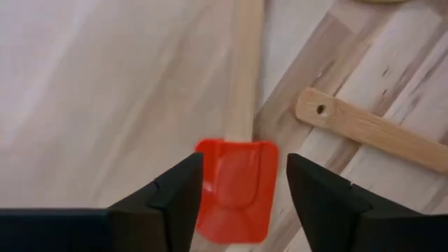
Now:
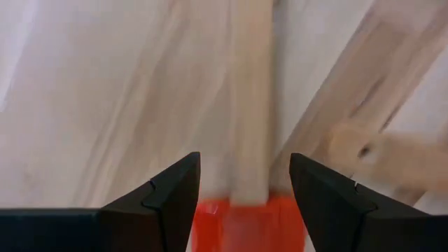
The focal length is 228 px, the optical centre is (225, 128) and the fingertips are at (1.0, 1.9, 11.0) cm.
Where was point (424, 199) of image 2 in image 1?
[361, 149]
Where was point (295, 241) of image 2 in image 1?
[270, 175]
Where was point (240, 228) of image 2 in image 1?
[230, 160]
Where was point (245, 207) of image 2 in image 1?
[235, 144]
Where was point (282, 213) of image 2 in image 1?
[262, 151]
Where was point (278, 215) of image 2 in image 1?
[259, 152]
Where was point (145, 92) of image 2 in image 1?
[169, 58]
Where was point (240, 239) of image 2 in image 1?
[230, 168]
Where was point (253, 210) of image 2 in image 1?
[240, 146]
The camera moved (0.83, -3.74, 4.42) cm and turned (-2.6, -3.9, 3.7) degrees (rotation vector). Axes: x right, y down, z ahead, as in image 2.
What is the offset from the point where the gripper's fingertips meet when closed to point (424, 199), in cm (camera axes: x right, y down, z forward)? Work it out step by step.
Match in image 1: (361, 149)
Lens distortion: small
Without the rotation = (361, 149) rotated by (2.6, 3.9, -3.7) degrees = (383, 130)
Disparity in y = 130 - 199 = -69 px
Pixels from centre = 130 - 128 = 2 px
Depth = (focal length · move down - pixels from centre · move ahead) / disparity = (228 · (-3.74) - 2 · 4.42) / (-69) = (-852.72 - 8.84) / (-69) = -861.56 / (-69) = 12.5 cm
Right of the camera ≈ 11.1 cm
Down from the camera ≈ 4.0 cm
Offset = (right, down, depth) - fingertips = (11.1, 4.0, 12.5) - (1.0, 1.9, 11.0) = (10.1, 2.1, 1.5) cm
Would the fingertips close on that exact spot? no
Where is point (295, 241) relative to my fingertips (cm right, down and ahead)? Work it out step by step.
Match in image 1: (270, 175)
Lens distortion: small
Without the rotation = (270, 175) rotated by (2.6, 3.9, -3.7) degrees = (289, 161)
Disparity in y = 161 - 241 = -80 px
Pixels from centre = 161 - 128 = 33 px
Depth = (focal length · move down - pixels from centre · move ahead) / disparity = (228 · (-3.74) - 33 · 4.42) / (-80) = (-852.72 - 145.86) / (-80) = -998.58 / (-80) = 12.5 cm
Right of the camera = (x - centre x) · depth / focal length = (295 - 225) · 12.5 / 228 = 3.8 cm
Down from the camera = (y - centre y) · depth / focal length = (241 - 128) · 12.5 / 228 = 6.2 cm
Offset = (right, down, depth) - fingertips = (3.8, 6.2, 12.5) - (1.0, 1.9, 11.0) = (2.8, 4.3, 1.5) cm
Would the fingertips close on that exact spot? no
